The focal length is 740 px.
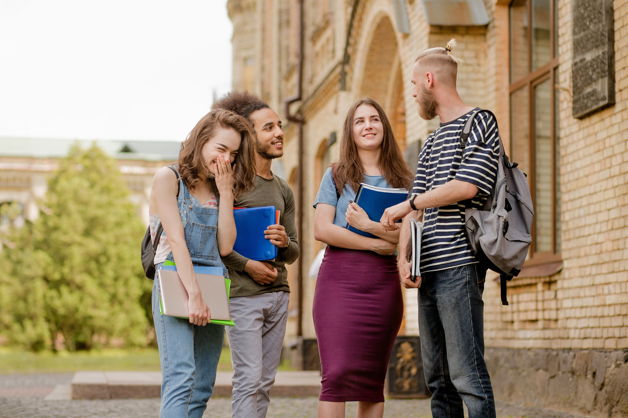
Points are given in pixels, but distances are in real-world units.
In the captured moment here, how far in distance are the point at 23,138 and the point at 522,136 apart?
5478 centimetres

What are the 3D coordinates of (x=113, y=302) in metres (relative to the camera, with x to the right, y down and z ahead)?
(-7.98, 3.75, 29.38)

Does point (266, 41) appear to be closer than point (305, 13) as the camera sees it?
No

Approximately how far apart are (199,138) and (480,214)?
1.39m

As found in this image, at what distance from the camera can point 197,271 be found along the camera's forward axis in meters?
3.46

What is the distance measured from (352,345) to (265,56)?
1991 cm

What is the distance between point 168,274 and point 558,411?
467 cm

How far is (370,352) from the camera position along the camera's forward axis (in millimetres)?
3804

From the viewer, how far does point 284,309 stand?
4.19m

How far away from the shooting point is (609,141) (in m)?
6.26

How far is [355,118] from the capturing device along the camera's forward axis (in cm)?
408

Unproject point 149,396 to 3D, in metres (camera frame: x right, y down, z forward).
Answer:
(-1.99, 2.27, 8.91)

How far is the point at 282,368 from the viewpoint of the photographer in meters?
14.6

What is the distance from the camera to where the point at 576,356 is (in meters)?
6.55

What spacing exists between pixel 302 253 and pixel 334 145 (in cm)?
368

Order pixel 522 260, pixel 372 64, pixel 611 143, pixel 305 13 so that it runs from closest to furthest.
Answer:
pixel 522 260 → pixel 611 143 → pixel 372 64 → pixel 305 13

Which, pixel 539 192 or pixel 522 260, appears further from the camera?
pixel 539 192

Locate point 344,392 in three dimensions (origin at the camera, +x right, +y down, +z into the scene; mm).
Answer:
(155, 938, 3756)

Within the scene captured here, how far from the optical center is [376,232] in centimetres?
381

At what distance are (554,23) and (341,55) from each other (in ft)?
22.6

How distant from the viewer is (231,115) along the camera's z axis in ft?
12.0

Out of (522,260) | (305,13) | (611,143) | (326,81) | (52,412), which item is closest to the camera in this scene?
(522,260)
